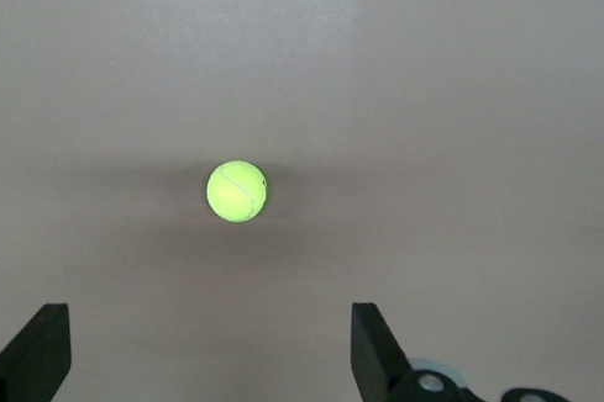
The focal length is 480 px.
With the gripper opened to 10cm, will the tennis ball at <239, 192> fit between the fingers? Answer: Yes
